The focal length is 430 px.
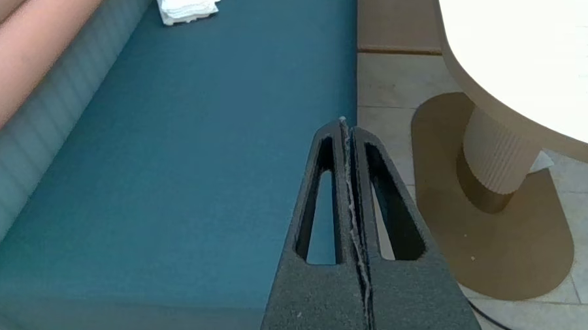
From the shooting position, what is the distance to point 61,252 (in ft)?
2.11

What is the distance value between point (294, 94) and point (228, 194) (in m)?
0.26

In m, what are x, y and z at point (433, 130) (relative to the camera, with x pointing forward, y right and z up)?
(1.343, 0.445, 0.111)

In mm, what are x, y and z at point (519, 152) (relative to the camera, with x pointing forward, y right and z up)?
(963, 519, 29)

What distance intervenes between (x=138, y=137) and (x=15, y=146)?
0.19 metres

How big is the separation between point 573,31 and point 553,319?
31.83 inches

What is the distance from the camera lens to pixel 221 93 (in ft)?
2.79

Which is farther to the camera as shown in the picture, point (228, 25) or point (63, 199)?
point (228, 25)

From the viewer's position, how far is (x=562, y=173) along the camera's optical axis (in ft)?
4.05

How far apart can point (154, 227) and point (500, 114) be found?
19.98 inches

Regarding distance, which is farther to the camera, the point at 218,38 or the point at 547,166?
the point at 547,166

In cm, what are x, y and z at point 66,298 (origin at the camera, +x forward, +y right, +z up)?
(62.4, -32.5, -19.1)

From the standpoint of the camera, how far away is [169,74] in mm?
903

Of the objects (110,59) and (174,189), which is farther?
(110,59)

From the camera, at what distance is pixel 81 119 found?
2.703ft

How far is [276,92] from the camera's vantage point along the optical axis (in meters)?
0.84

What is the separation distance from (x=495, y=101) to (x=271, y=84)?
551 millimetres

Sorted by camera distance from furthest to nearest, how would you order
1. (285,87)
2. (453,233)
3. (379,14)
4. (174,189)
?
1. (379,14)
2. (453,233)
3. (285,87)
4. (174,189)

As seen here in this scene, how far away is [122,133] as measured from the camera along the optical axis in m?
0.79

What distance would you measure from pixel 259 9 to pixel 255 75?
0.882 feet

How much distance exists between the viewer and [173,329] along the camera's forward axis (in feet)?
2.21

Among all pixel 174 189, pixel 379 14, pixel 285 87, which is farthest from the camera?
pixel 379 14

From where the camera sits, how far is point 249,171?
2.348ft
